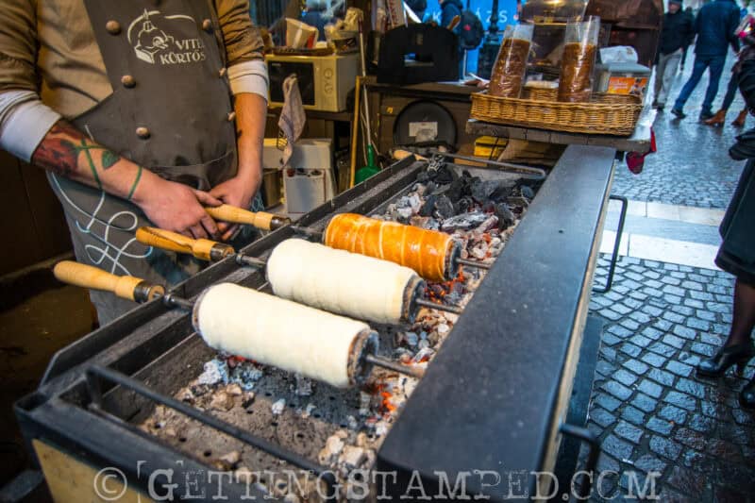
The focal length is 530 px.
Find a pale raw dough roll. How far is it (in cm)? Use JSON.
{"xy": [278, 332], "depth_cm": 70.5}
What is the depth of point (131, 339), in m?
0.760
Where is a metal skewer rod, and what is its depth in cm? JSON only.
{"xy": [215, 253], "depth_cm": 88.5}
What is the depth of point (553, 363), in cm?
58.5
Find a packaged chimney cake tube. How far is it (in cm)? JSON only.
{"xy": [578, 60], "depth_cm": 166.4}
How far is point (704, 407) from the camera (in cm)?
170.0
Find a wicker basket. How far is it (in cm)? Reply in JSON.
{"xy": [562, 113], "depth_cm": 166.2}
